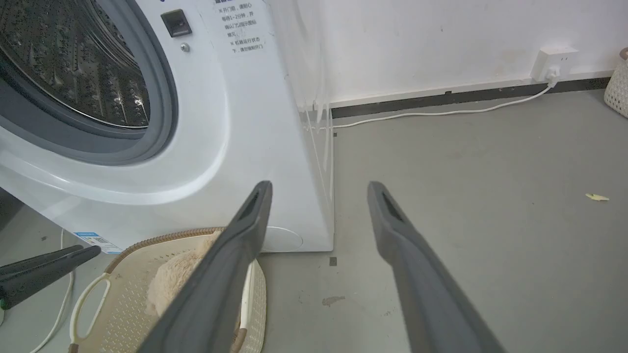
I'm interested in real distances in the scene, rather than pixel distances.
The spot at (364,151) and the spot at (224,116) are 21.0 in apart.
Along the camera's viewing axis, the spot at (178,132) is 12.7 in out.
The spot at (132,66) and the spot at (486,84) sit about 38.7 in from each other.
Along the camera's viewing axis, the spot at (364,151) is 29.4 in out.
